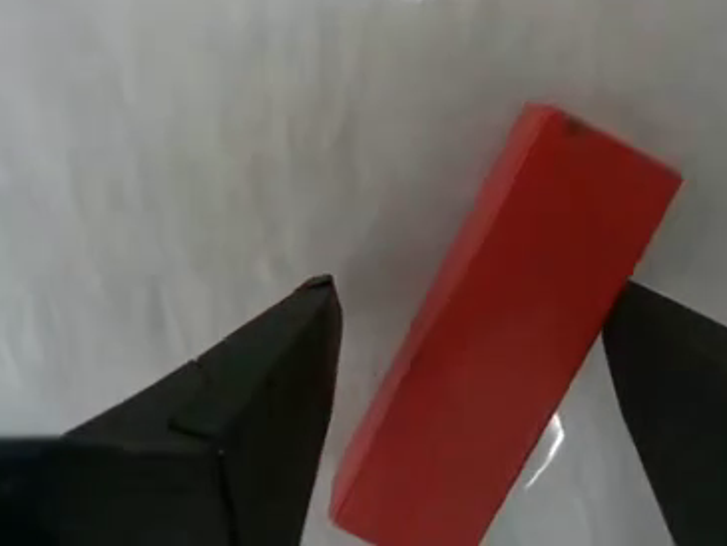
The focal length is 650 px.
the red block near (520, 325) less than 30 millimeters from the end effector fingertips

yes

